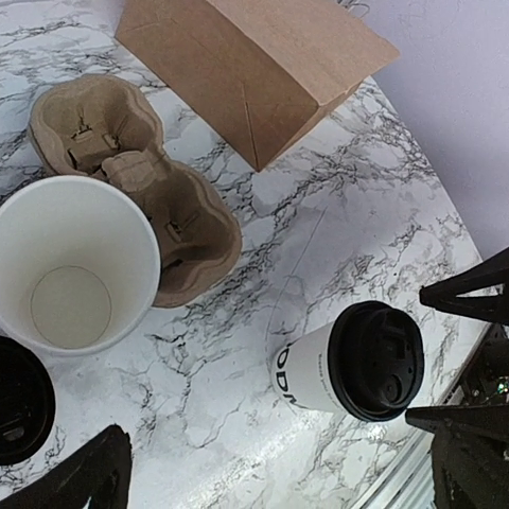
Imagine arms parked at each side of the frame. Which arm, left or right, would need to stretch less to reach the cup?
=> left
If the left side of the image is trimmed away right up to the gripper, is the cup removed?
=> yes
